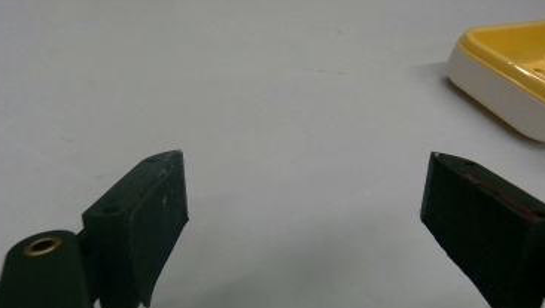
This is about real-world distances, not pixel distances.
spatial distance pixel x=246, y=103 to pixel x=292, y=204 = 0.112 meters
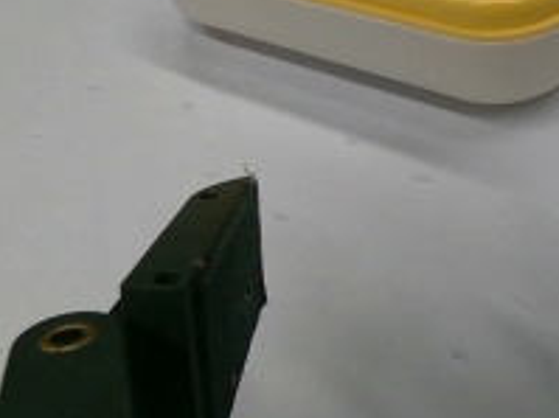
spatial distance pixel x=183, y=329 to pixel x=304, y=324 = 0.062 meters
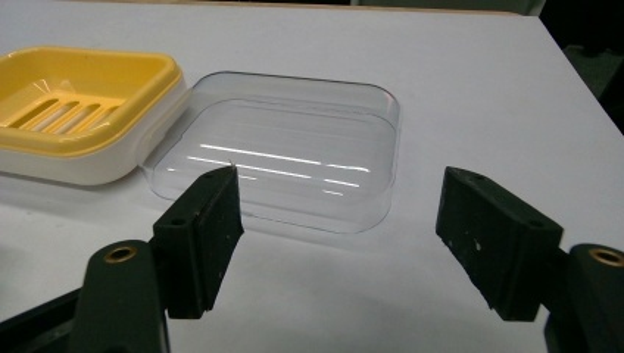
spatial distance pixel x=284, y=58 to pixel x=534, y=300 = 0.252 meters
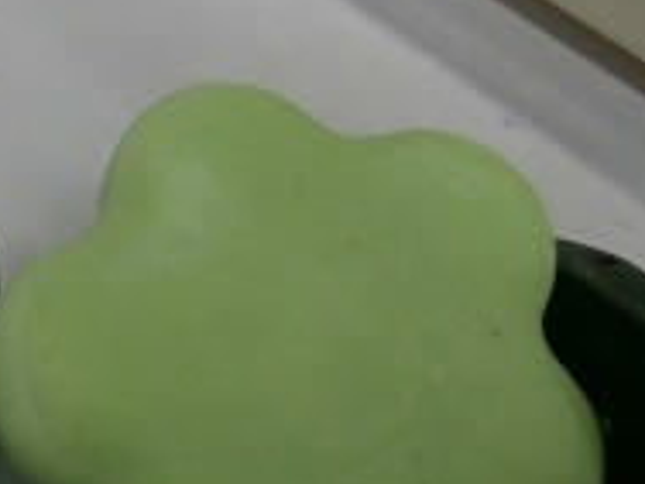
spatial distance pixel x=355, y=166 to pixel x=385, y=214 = 0.006 meters
